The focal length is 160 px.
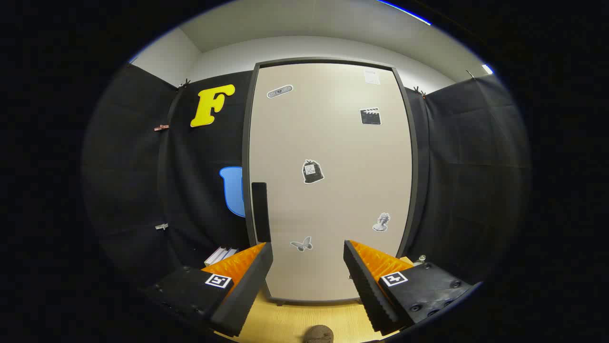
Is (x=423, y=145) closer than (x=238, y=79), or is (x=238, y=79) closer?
(x=238, y=79)

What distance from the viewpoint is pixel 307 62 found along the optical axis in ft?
0.97

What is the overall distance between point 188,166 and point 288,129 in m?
0.77

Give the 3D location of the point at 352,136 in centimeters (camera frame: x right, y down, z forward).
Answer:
(8.9, -9.5, 29.1)

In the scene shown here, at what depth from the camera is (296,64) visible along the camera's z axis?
298mm

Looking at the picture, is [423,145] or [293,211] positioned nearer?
[293,211]

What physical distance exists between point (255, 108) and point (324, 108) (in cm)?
15.4

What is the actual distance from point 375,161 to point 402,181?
0.08 metres

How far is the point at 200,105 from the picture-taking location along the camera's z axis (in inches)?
27.79

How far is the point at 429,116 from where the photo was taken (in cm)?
85.4

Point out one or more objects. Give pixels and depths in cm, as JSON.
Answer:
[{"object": "black-and-white square marker", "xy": [218, 280], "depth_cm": 6.0}]

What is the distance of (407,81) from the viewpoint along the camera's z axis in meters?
0.86

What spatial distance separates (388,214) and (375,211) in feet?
0.10

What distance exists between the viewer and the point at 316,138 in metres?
0.30

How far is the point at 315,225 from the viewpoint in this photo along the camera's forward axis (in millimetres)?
306

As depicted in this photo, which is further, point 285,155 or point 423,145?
point 423,145

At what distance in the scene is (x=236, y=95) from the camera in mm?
745

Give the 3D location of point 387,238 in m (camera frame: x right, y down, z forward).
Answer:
(0.178, 0.155, 0.292)
